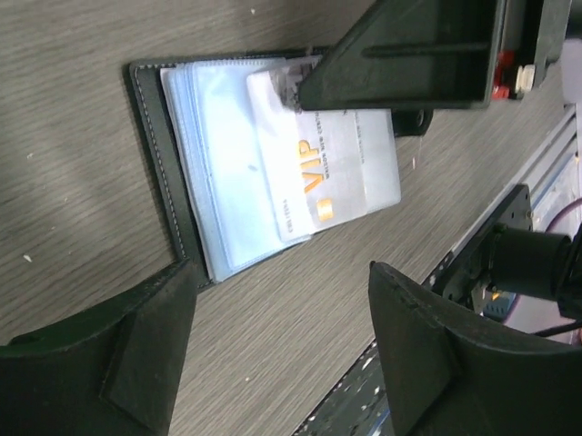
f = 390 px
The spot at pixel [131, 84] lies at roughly 15.9 centimetres from the camera.
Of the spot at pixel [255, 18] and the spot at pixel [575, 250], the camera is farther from the spot at pixel [575, 250].
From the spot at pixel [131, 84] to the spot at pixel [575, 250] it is 35.5 centimetres.
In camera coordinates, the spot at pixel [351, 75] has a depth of 17.2 centimetres.
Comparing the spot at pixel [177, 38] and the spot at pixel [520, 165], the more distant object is the spot at pixel [520, 165].
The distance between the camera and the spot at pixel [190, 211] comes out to 18.0 centimetres.
